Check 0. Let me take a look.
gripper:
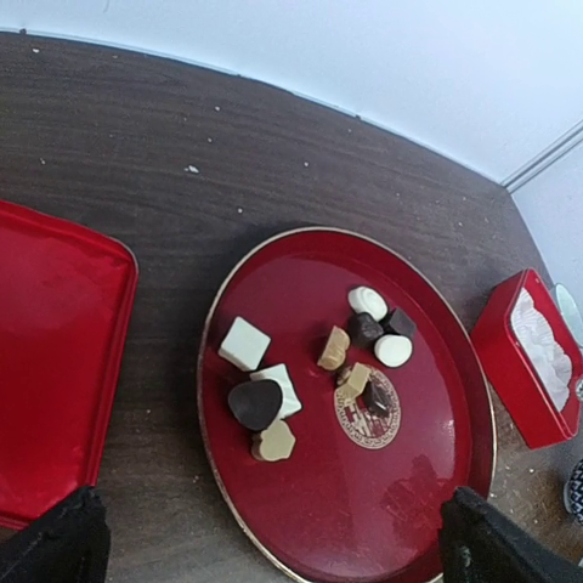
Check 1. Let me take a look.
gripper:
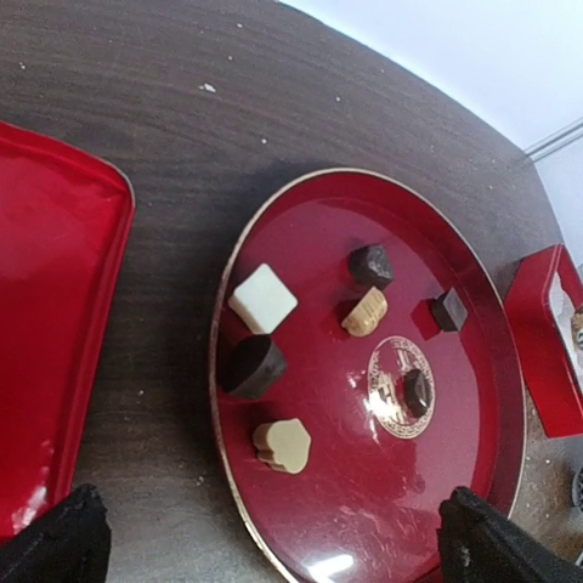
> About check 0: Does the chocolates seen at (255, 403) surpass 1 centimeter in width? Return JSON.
{"estimate": true}
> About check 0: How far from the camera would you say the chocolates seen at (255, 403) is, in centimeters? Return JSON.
{"estimate_cm": 24.5}
